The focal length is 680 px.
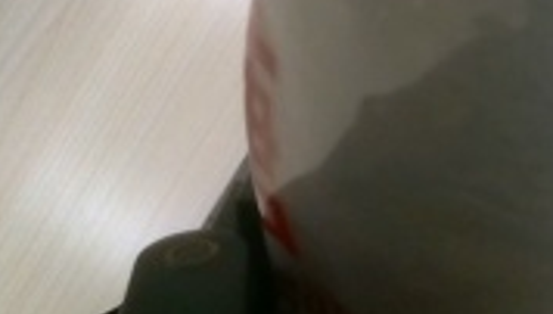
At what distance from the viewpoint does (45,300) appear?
1.550 feet

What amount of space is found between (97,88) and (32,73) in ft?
0.190

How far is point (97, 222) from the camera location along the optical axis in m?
0.466

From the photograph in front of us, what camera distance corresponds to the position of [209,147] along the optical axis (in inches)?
19.48

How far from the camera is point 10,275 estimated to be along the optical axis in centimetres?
42.2

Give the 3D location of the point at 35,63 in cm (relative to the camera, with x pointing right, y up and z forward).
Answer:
(-9.9, 4.0, 30.5)

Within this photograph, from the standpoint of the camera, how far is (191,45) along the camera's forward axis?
0.423m

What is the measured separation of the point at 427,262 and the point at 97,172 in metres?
0.375

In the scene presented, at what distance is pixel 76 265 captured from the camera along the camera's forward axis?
1.558ft

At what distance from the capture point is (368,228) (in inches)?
3.26

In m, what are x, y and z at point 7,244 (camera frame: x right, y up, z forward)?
(-0.140, -0.045, 0.397)

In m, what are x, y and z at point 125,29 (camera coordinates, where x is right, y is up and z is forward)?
(-0.073, 0.064, 0.348)

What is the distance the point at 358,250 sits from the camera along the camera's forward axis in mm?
82

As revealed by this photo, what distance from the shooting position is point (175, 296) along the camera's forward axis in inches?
2.88
